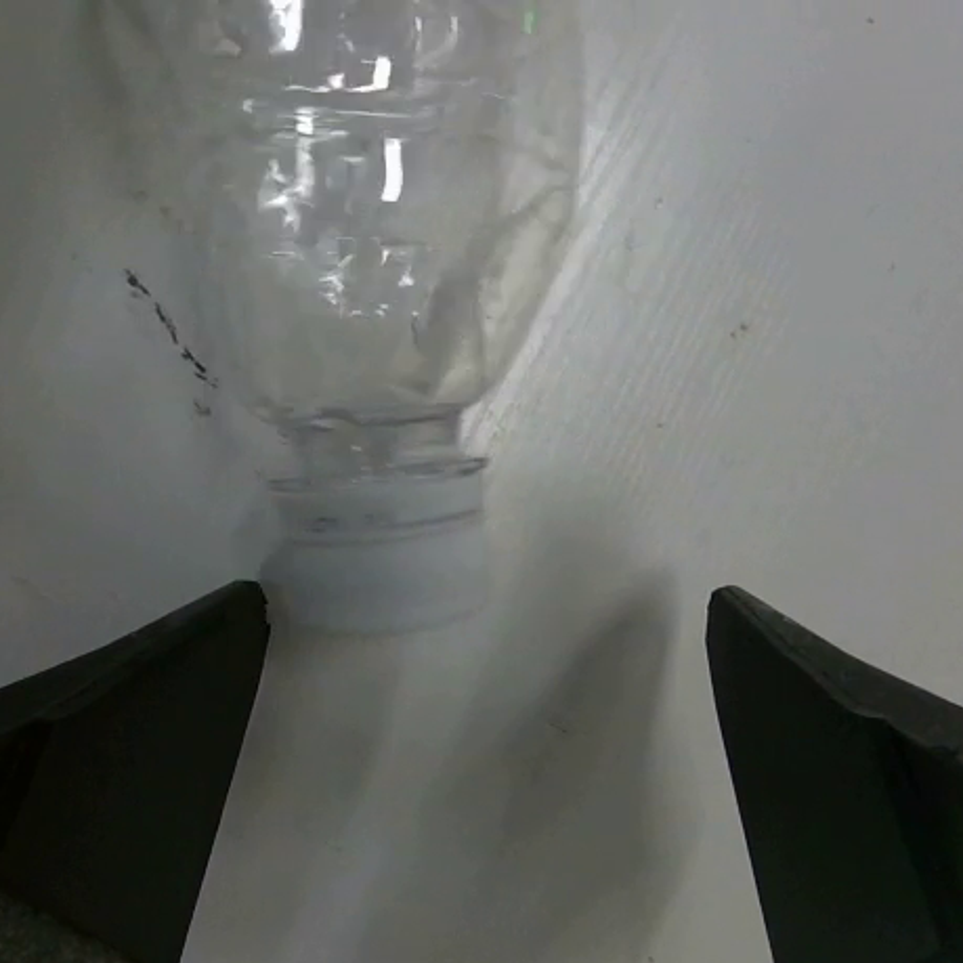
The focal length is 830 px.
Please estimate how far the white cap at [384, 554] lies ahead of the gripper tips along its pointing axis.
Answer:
1.0 centimetres
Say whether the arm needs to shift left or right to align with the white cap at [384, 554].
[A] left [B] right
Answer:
A
